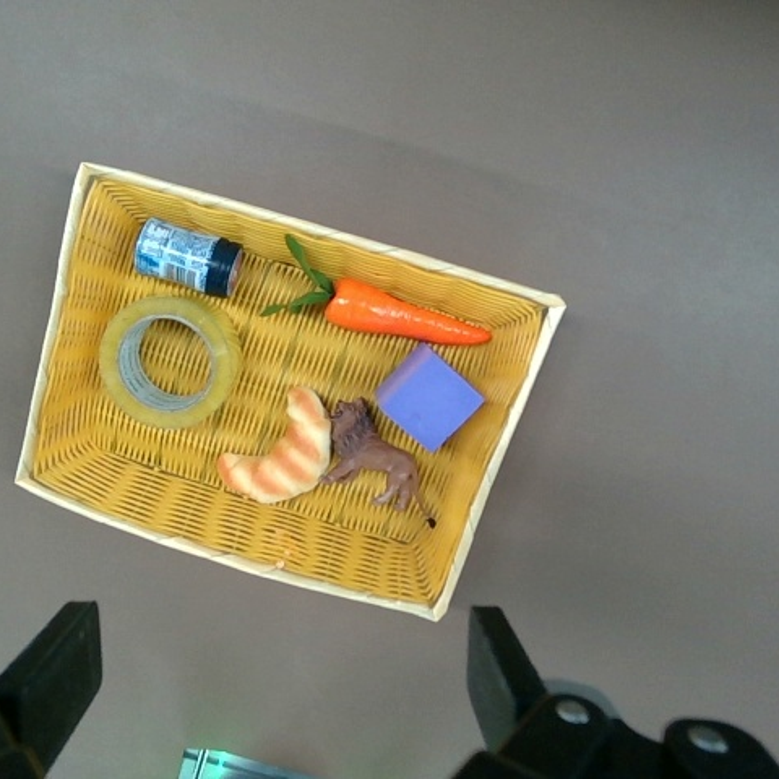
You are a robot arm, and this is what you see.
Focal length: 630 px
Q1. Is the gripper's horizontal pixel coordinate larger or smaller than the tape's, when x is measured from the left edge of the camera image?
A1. larger

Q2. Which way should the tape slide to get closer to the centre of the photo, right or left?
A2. right

